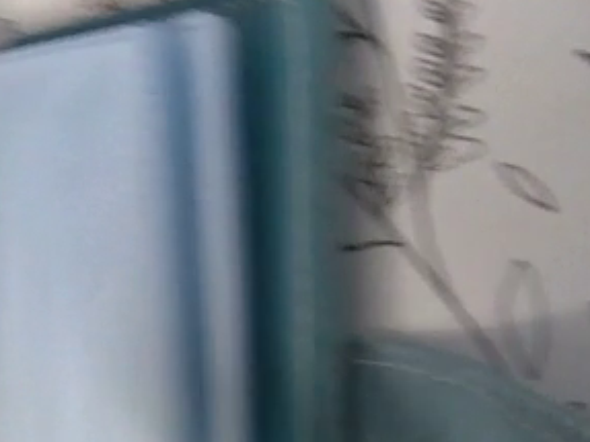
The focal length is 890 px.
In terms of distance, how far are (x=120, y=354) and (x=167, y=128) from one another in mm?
30

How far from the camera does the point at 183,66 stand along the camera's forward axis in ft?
0.339

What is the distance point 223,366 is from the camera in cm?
10.4

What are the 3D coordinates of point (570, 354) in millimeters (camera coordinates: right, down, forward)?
(26, 13, 90)

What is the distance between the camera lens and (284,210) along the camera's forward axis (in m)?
0.103

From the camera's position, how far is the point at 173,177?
0.104 m

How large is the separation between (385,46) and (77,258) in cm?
4.7

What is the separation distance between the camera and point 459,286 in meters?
0.096

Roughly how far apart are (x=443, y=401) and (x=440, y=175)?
0.024 metres

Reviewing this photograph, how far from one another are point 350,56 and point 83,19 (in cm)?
4.5

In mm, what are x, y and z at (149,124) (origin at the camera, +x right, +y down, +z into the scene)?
(-18, -11, 105)

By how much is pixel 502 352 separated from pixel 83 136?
0.187ft

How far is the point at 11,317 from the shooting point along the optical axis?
12.5cm

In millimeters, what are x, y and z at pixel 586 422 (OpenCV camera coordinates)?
(28, 20, 90)

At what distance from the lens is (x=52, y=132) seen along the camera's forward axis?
0.116 metres

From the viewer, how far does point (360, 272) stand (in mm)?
103

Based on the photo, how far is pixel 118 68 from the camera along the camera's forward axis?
10.7 cm

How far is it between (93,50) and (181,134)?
0.67 inches
